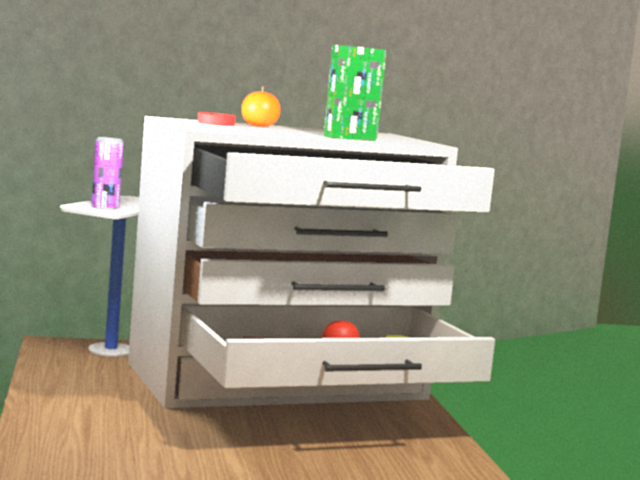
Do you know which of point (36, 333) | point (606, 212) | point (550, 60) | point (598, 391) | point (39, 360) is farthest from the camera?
point (606, 212)

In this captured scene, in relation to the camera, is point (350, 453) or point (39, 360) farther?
point (39, 360)

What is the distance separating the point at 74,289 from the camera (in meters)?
4.727

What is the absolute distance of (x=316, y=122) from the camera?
5.411m

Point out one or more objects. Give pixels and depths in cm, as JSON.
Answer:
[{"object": "can", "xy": [107, 173], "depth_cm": 214.3}]

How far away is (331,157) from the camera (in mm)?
2124

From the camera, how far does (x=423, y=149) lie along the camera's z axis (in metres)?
2.071

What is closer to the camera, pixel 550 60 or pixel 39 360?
pixel 39 360

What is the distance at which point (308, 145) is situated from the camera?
1984 mm

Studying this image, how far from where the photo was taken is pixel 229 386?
1.745m

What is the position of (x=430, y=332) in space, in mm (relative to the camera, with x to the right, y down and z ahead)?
(205, 172, 2103)

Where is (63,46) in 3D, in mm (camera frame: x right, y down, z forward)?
(-1019, -768, 4497)

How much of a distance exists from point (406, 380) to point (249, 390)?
309 mm

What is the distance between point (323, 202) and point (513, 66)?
464.3 centimetres

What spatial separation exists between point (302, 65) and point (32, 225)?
1510mm

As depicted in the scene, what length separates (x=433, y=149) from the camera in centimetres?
207.8

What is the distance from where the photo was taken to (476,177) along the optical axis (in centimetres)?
192.0

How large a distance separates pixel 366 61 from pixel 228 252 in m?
0.457
